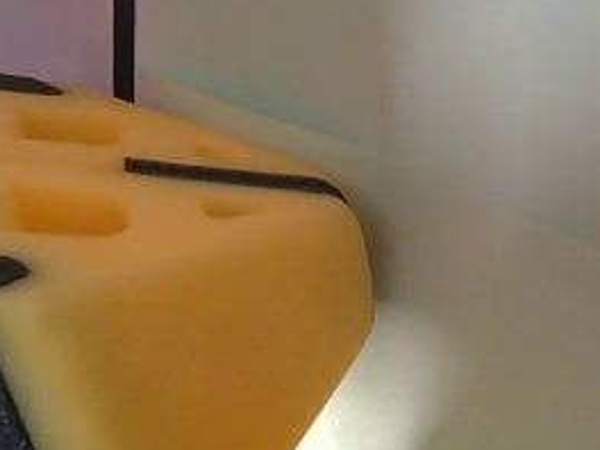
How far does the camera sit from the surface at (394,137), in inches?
3.5 inches
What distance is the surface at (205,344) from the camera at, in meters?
0.073 meters
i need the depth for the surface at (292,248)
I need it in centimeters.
8.0 centimeters
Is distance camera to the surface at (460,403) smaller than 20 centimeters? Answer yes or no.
yes
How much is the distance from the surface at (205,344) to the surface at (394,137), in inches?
1.2 inches
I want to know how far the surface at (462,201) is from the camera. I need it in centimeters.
8.7 centimeters
